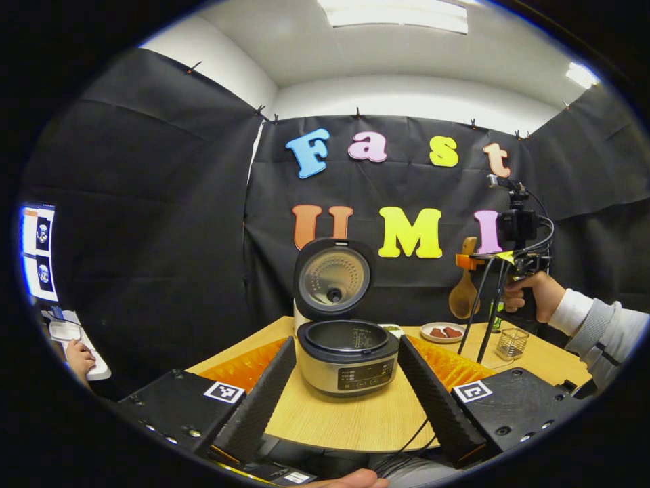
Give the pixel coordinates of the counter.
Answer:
(355,420)

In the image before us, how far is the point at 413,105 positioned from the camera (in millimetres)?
1138

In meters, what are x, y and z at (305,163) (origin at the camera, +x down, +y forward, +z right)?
(-0.530, 1.172, -0.123)

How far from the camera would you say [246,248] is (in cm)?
114.2

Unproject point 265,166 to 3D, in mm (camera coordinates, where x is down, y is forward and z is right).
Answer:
(-520, 1184, -366)

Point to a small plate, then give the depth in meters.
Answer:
[441, 332], 0.726 meters

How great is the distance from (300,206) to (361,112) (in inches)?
31.71

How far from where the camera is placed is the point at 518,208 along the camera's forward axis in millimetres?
248

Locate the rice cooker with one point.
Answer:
[344, 352]

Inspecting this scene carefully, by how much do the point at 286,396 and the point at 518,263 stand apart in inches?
22.00

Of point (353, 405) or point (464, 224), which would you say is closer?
point (353, 405)

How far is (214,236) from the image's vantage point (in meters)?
0.967

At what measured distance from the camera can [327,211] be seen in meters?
1.151

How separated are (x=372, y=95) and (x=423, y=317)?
2.046m

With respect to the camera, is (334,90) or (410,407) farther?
(334,90)

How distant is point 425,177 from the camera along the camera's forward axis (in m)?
1.068

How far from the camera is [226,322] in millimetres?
986

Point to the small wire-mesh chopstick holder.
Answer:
[510,343]

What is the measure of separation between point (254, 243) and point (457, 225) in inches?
44.23

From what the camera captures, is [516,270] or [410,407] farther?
[410,407]

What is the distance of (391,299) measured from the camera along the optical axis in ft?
3.455
